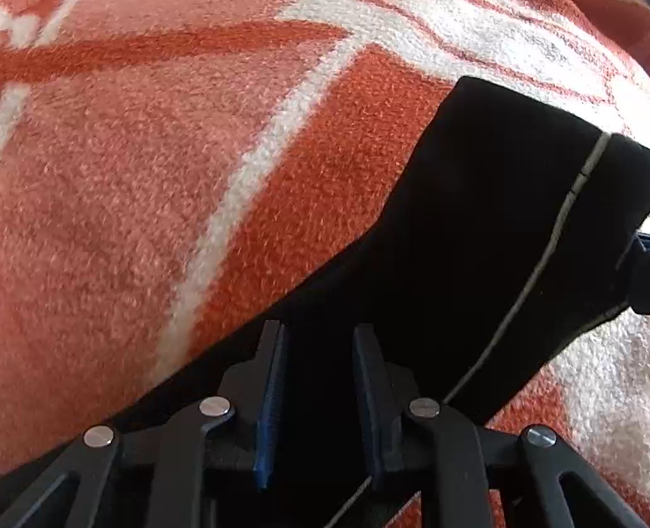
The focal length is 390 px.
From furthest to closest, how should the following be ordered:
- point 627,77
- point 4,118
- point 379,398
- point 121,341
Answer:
point 627,77, point 4,118, point 121,341, point 379,398

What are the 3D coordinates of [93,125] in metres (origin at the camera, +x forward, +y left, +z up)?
(0.203, 0.147, 0.085)

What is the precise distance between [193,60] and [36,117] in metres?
0.121

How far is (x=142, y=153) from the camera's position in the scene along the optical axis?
20.0 centimetres

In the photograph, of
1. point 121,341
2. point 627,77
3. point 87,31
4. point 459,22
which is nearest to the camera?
point 121,341

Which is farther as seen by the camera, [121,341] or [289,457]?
[121,341]

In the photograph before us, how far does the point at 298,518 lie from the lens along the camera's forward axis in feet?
0.462

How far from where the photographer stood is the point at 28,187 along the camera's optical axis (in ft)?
0.604

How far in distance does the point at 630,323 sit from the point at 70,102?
0.411 meters

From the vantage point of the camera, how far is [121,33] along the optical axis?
0.231 metres

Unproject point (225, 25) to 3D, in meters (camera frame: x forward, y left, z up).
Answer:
(0.247, 0.076, 0.180)

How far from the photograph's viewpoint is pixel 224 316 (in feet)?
0.578

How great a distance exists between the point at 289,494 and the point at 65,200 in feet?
0.635

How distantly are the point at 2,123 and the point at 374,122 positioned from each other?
27.0 cm

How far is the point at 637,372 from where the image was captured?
18.4cm

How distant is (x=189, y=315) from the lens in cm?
17.7

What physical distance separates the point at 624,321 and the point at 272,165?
249 millimetres

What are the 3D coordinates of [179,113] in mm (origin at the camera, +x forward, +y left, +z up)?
(212, 89, 91)

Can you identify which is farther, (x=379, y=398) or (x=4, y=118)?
(x=4, y=118)

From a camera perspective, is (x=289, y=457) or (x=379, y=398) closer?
(x=379, y=398)

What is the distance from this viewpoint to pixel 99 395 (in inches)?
6.31

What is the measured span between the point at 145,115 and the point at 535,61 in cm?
34.1

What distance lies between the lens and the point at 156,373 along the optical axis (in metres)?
0.167
